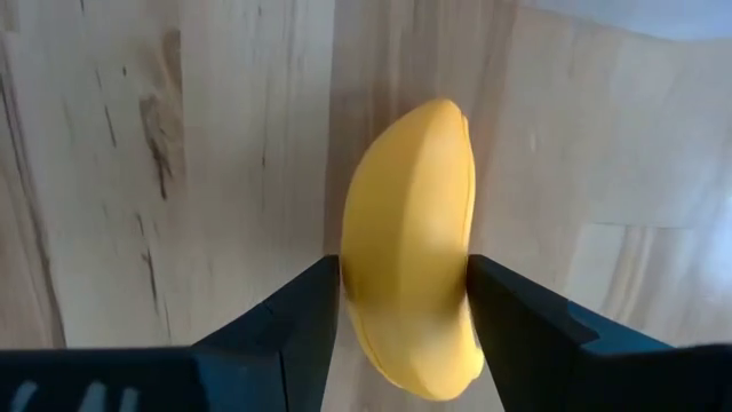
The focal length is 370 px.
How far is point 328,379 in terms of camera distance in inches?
5.37

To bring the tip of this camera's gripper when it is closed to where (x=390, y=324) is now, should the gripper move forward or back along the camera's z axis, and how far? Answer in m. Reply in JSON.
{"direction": "back", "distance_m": 0.019}

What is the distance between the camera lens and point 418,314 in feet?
0.29

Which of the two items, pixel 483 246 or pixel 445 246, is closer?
pixel 445 246

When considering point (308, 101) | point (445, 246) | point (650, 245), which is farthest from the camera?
point (650, 245)

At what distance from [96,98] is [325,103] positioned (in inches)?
2.59

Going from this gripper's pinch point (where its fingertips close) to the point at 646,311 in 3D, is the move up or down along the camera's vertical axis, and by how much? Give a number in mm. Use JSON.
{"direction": "down", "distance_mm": 21}

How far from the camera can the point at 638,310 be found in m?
0.14

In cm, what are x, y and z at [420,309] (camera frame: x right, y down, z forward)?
(1.2, 2.5, 9.0)

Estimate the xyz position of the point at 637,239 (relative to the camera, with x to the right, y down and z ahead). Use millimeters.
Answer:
(95, 11, 131)

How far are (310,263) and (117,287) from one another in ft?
0.21

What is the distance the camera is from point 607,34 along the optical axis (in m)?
0.11

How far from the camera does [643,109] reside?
11.9 cm

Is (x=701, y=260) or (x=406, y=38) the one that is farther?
(x=701, y=260)

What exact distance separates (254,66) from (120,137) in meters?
0.04

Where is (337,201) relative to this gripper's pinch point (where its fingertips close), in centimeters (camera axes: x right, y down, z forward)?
(-2.1, -2.0, 1.0)

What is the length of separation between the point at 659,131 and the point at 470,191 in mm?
76

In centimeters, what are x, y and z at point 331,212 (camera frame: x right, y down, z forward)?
(-1.3, 0.1, 12.0)

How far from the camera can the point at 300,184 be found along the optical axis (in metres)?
0.12

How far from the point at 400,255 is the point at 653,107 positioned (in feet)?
0.33

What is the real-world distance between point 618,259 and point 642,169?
0.03 metres

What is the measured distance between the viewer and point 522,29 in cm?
11.0

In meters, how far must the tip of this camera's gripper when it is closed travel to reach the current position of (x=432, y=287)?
0.02

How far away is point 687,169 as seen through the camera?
0.12m

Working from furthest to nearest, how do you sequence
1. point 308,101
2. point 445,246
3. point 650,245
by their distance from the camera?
point 650,245 > point 308,101 > point 445,246

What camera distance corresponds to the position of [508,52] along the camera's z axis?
111 millimetres
